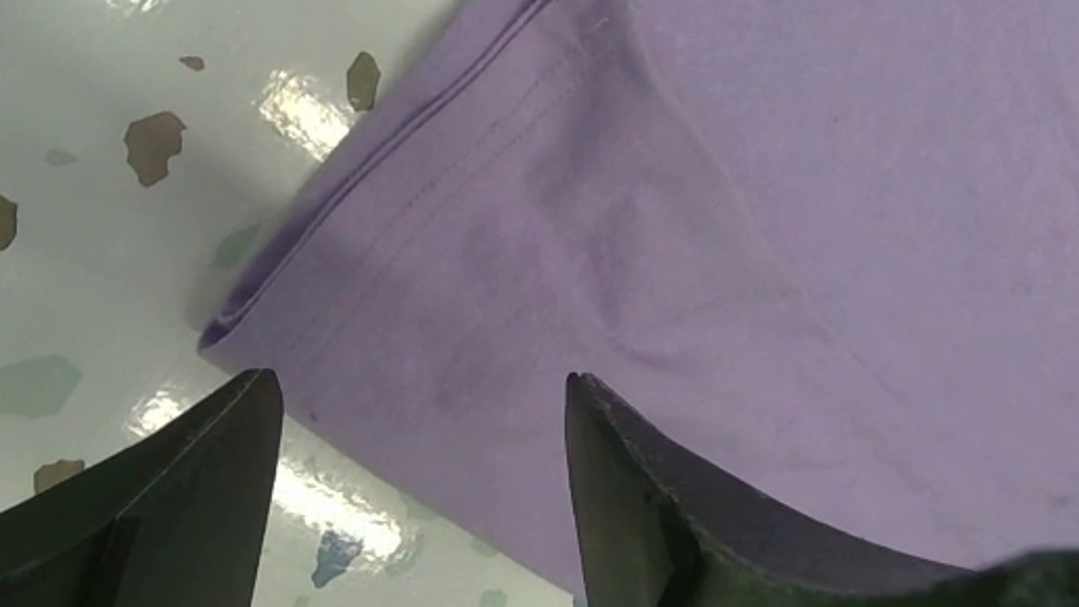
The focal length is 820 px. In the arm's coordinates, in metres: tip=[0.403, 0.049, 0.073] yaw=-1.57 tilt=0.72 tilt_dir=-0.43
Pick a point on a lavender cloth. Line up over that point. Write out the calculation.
Lavender cloth: at (755, 151)
Where the gripper would land: (344, 305)
Offset right in the image ~ 0.127 m
Offset up in the image ~ 0.035 m
Image right, in the arm's axes = (cos(yaw), sin(yaw)) = (cos(-1.57), sin(-1.57)) = (0.001, -1.000)
Image up, in the arm's axes = (-sin(yaw), cos(yaw)) = (1.000, 0.001)
Move = offset right * image right + offset up * image up = 0.127 * (0.001, -1.000) + 0.035 * (1.000, 0.001) = (0.035, -0.127) m
Goal = tip + move = (0.403, 0.049) + (0.035, -0.127) = (0.438, -0.078) m
Distance to move = sqrt(0.035**2 + (-0.127)**2) = 0.132 m
Lined up to begin with (within 0.02 m)? 0.132 >= 0.02, so no
